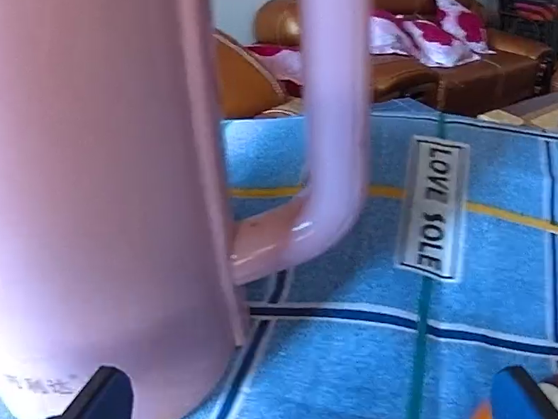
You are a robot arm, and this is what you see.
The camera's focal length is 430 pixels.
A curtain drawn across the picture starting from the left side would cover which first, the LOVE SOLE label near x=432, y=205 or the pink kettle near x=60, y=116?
the pink kettle
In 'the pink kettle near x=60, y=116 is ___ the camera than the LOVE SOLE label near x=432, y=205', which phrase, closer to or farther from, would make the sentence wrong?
farther from
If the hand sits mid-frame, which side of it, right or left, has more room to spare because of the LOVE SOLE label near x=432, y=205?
left
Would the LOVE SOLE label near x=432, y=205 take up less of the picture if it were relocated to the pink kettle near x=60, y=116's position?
no
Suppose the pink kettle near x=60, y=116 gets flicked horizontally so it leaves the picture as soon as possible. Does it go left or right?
left
